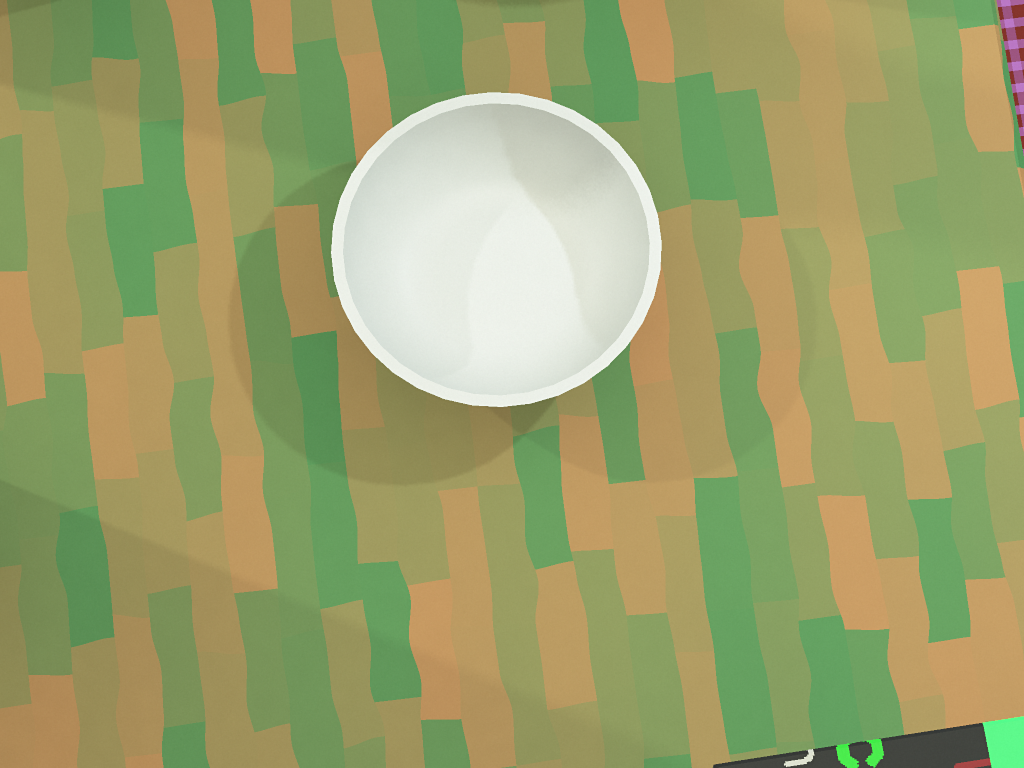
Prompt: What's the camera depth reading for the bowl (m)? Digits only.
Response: 0.983

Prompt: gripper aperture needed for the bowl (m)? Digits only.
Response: 0.083

